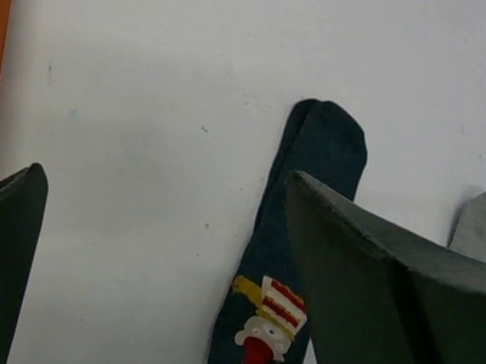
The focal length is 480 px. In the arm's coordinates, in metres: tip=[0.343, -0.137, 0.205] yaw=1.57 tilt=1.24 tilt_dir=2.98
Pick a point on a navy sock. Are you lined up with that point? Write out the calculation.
Navy sock: pixel (261, 326)
Where the gripper would land if lowered vertically: (49, 231)
Error right in the image ≈ 0.161 m
Error up in the image ≈ -0.062 m
Image right, in the arm's axes = (cos(yaw), sin(yaw)) = (cos(1.57), sin(1.57)) = (0.001, 1.000)
Image up, in the arm's axes = (-sin(yaw), cos(yaw)) = (-1.000, 0.001)
Move = error right · image right + error up · image up = 0.161 · (0.001, 1.000) + (-0.062) · (-1.000, 0.001) = (0.062, 0.161) m
Target = tip + move = (0.343, -0.137) + (0.062, 0.161) = (0.405, 0.024) m
Distance to move = √(0.062² + 0.161²) = 0.173 m
Lined up (within 0.02 m)? 0.173 ≥ 0.02, so no
